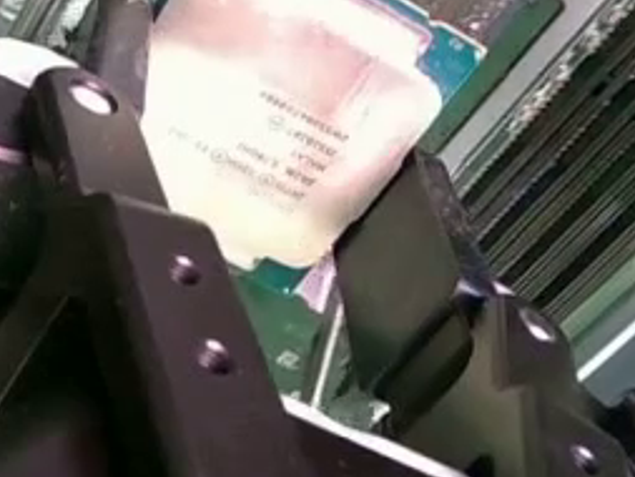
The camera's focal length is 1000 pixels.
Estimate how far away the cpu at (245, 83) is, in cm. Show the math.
Actual span ≈ 4.4 cm
Opposite edges: (153, 26), (390, 173)
Span in the image = sqrt((390 - 153)^2 + (173 - 26)^2) = 279 px
Depth = focal length * actual span / span in the image = 1000 * 4.4 / 279 = 15.8 cm
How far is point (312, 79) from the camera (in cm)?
14.7
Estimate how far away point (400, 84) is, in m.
0.148
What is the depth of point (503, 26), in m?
0.179
